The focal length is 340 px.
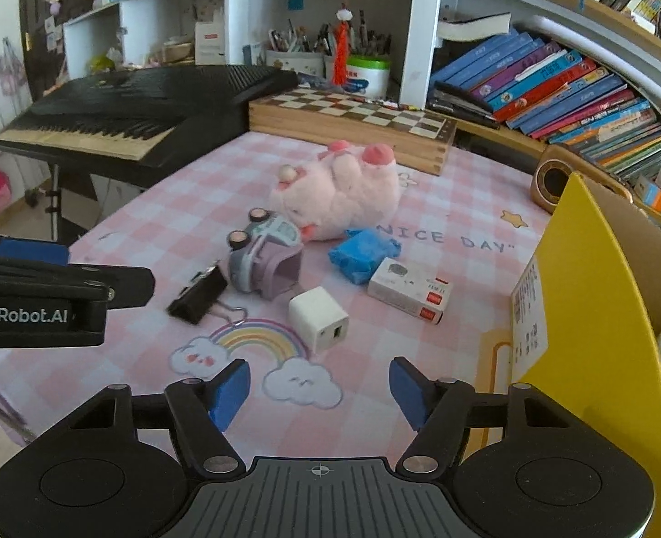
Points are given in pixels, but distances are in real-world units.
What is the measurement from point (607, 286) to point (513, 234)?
0.764ft

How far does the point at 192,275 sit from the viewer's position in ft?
0.808

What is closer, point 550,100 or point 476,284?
point 476,284

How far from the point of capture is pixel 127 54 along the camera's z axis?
70.6cm

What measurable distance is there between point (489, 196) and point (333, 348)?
0.300 meters

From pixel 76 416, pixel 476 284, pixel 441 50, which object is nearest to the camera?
pixel 76 416

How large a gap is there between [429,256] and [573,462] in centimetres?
24.7

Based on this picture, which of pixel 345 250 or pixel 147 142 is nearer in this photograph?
pixel 345 250

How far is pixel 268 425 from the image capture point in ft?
0.548

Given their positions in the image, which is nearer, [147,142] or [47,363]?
[47,363]

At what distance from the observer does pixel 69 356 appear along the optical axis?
17.8 centimetres

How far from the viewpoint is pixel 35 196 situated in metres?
1.639

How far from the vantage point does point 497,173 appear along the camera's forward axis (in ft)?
1.467

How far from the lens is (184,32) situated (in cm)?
83.6

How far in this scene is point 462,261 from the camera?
0.936 ft

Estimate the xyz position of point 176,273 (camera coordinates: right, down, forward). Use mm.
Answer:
(-120, 3, 247)

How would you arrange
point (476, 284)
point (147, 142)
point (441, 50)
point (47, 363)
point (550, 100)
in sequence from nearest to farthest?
point (47, 363), point (476, 284), point (147, 142), point (550, 100), point (441, 50)

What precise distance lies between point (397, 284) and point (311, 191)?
0.299 feet

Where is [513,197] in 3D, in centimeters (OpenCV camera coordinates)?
(24.1, -9.7, 39.7)

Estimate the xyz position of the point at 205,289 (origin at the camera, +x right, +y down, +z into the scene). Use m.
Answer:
(-0.085, 0.013, 0.221)

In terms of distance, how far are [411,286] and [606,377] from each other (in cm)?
15.2

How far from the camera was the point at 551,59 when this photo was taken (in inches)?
15.97

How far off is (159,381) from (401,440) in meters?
0.144
